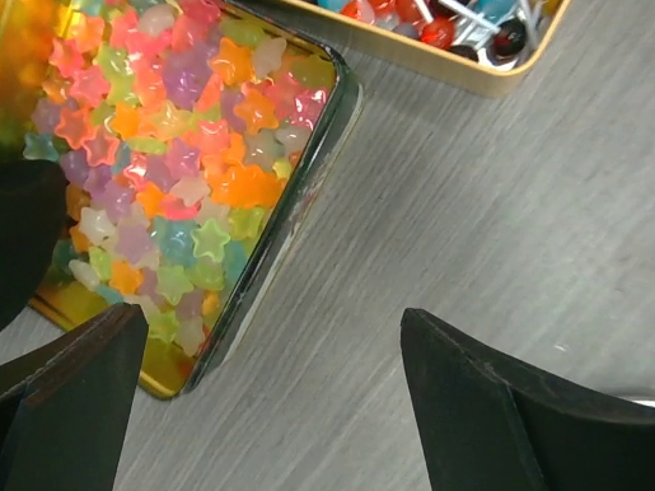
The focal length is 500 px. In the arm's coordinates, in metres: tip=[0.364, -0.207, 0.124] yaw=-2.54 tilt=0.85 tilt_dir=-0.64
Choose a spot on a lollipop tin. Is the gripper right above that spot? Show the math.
Lollipop tin: at (481, 80)
Spot straight below the gripper: (344, 276)
Offset right in the image ≈ 0.060 m
Offset up in the image ≈ 0.082 m
Image right, in the arm's axes = (cos(yaw), sin(yaw)) = (cos(-2.54), sin(-2.54)) = (-0.824, -0.566)
Image up, in the arm's axes = (-sin(yaw), cos(yaw)) = (0.566, -0.824)
Move = offset right × image right + offset up × image up = 0.060 × (-0.824, -0.566) + 0.082 × (0.566, -0.824) = (-0.003, -0.102) m
New position = tip + move = (0.364, -0.207) + (-0.003, -0.102) = (0.361, -0.309) m
Length of the move = √((-0.003)² + (-0.102)²) = 0.102 m
Lined up (within 0.02 m)? 0.102 ≥ 0.02, so no
